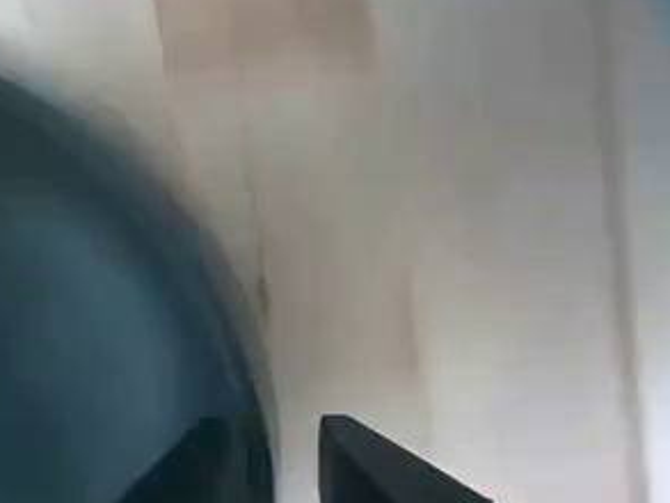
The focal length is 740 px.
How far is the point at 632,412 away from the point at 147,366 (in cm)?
10.6

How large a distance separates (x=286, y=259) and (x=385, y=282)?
0.076 feet

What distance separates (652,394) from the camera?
17.0 cm

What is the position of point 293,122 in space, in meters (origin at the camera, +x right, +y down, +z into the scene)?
(-0.010, -0.029, 0.172)

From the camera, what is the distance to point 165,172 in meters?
0.177

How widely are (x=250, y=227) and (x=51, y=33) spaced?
0.224 feet

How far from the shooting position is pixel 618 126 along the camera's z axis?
16.3 centimetres

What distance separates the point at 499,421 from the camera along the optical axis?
0.574ft

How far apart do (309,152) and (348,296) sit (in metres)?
0.034

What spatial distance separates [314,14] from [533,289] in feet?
0.250

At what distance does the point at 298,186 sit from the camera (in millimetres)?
174

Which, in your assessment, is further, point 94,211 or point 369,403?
point 369,403

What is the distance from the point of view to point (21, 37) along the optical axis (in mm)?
177

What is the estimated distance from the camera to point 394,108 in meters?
0.168

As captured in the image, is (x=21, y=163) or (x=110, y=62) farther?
(x=110, y=62)

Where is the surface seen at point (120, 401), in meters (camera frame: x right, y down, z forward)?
(-0.049, 0.034, 0.163)

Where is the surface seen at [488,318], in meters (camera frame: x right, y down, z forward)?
(0.033, 0.015, 0.172)

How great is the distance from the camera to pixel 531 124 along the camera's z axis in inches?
6.51

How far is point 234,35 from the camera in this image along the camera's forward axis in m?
0.171

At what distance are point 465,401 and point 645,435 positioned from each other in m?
0.038

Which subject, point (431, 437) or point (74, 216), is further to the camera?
point (431, 437)
